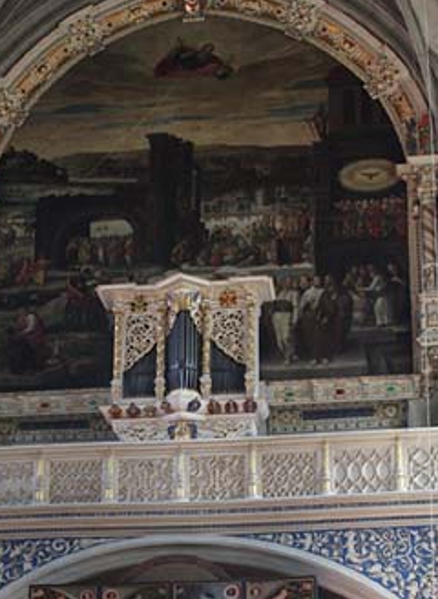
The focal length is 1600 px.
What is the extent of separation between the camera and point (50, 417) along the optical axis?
2325 centimetres

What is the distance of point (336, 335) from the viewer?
22.8m

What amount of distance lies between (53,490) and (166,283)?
10.8 ft

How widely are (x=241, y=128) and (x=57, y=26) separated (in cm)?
353

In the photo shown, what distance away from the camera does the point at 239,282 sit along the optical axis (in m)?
22.1

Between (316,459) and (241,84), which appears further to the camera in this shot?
(241,84)

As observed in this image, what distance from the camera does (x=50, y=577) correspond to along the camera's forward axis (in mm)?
21565

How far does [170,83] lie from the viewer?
25371 millimetres

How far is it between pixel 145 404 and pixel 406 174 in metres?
5.18

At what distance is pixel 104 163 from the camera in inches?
979

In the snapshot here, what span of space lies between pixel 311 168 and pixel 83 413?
16.5 feet

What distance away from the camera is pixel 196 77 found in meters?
25.3

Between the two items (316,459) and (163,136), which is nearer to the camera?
(316,459)

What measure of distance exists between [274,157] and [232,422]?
470 centimetres

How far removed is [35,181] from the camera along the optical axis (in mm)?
24925

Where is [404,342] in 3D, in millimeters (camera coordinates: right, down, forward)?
(2611, 607, 22673)

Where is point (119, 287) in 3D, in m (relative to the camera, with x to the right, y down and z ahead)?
(-1.40, -0.17, 22.43)

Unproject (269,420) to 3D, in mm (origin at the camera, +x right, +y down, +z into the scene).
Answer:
(707, 1714, 22574)

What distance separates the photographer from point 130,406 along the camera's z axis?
2188 centimetres

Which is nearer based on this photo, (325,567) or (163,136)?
(325,567)

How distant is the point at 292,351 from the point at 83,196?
431 centimetres
